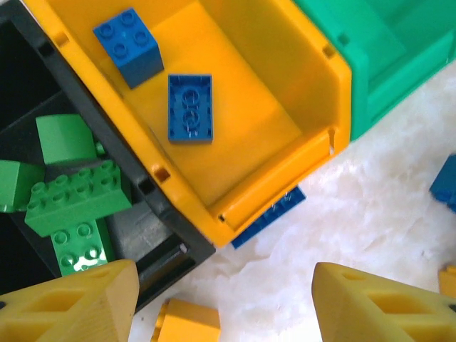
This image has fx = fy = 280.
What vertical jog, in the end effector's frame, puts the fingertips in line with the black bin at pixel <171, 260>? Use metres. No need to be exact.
The up/down offset of the black bin at pixel <171, 260> from the tool axis, in the gripper's own frame, is 0.05 metres down.
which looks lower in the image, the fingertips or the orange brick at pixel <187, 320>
In the image, the orange brick at pixel <187, 320> appears lower than the fingertips.
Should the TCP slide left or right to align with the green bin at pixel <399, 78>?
Confirmed: right.
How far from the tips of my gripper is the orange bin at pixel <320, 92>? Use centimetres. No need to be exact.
My estimate: 13 centimetres.
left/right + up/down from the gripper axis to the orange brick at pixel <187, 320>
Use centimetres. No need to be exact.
To line the gripper up with the orange brick at pixel <187, 320> in its own frame, it should move 3 centimetres to the left and 10 centimetres down.
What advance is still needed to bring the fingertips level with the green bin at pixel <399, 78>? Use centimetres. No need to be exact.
The green bin at pixel <399, 78>: 13 centimetres.
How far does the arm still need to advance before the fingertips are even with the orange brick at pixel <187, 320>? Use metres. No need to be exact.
Approximately 0.05 metres.
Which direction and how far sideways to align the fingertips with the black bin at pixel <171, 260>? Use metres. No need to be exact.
Estimate: 0.03 metres to the left.
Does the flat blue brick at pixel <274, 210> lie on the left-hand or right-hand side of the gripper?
From what I can see, right.
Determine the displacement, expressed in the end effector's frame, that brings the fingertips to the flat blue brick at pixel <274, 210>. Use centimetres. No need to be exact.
The gripper should go 4 centimetres to the right, 4 centimetres down and 10 centimetres forward.
